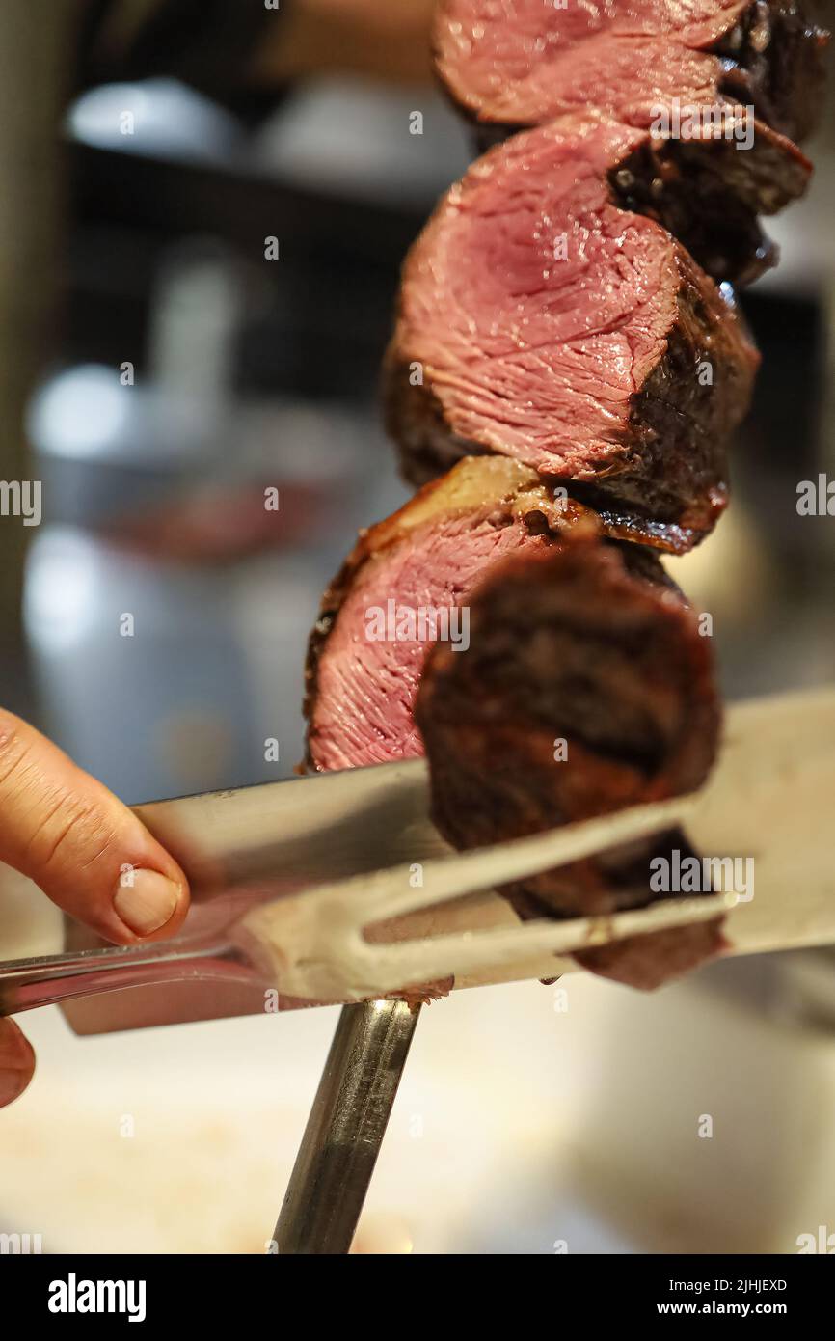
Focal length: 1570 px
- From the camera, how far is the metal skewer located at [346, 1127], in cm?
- 43.5 cm
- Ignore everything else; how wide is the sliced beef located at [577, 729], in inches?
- 2.4 in
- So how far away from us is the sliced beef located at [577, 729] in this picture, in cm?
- 32.5 cm
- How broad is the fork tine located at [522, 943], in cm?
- 0.7 cm
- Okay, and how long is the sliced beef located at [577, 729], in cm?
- 8.8 cm
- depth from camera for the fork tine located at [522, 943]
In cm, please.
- 35.2 cm
